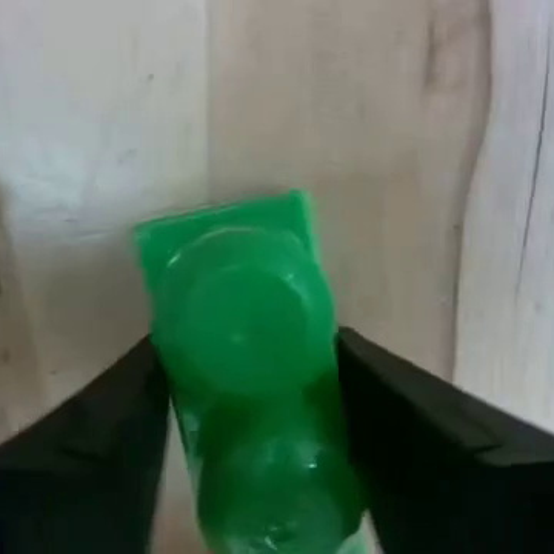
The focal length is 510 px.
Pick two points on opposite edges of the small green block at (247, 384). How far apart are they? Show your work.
Actual size ≈ 2.9 cm
Edge pixels: (173, 397), (337, 370)
Apparent size = √((337 - 173)² + (397 - 370)²) = 166 px
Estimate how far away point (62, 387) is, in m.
0.120
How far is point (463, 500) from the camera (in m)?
0.060
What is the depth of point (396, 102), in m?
0.108
